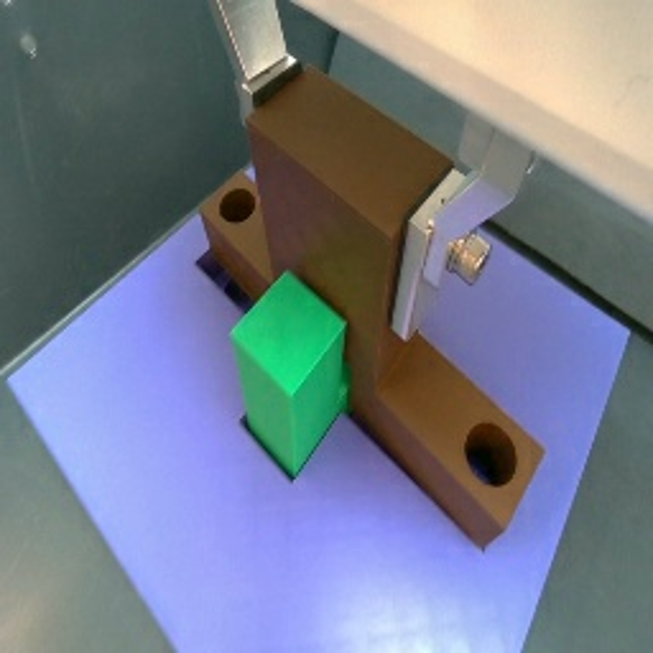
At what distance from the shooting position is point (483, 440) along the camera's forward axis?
0.557 ft

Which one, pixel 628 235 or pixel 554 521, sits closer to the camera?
pixel 554 521

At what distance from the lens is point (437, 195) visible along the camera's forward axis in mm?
111

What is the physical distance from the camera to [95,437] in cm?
17.9

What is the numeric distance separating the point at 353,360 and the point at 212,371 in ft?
0.25

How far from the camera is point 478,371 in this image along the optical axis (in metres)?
0.20

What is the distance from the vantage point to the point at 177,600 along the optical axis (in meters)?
0.15

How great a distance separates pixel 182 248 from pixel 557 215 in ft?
0.88

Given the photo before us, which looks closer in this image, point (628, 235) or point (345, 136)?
point (345, 136)

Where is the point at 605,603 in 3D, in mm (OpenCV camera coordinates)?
(148, 108, 204)

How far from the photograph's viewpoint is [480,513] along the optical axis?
5.85 inches

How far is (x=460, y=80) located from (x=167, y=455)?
0.16 metres

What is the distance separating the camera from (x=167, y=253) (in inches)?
9.11

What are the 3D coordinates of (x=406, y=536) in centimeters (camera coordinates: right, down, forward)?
(3.6, 6.6, 16.4)

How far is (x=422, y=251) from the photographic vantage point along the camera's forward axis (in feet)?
0.35

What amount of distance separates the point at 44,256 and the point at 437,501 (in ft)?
0.85

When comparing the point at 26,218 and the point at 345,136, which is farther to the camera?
the point at 26,218

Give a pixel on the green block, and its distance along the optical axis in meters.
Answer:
(289, 371), 0.136 meters
